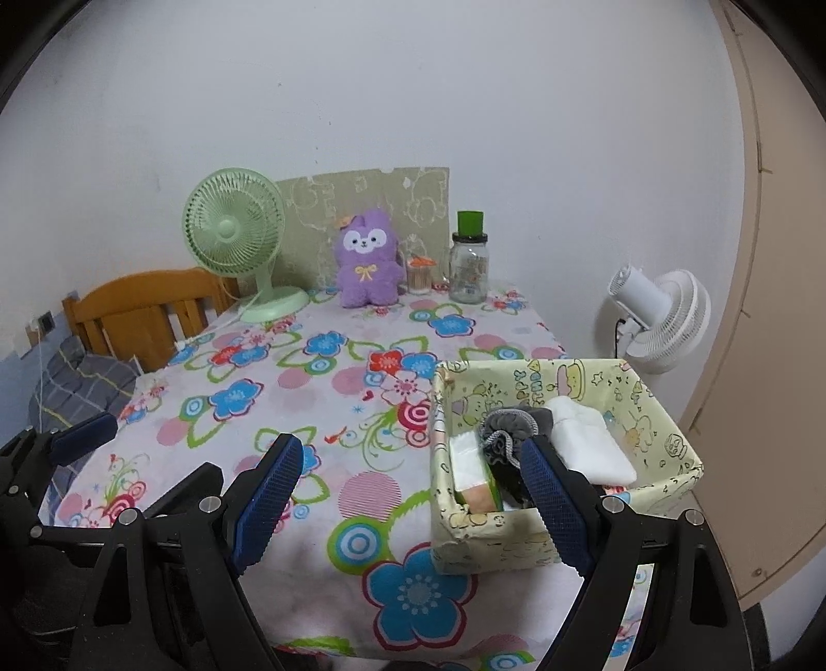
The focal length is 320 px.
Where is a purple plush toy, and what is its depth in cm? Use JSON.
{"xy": [368, 275], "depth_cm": 61.5}
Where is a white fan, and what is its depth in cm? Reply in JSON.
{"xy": [666, 310], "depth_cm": 56.6}
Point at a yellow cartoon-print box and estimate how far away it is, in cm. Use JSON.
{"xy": [511, 539], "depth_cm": 14.5}
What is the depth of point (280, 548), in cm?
21.5
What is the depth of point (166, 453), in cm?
29.5
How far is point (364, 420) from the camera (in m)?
0.356
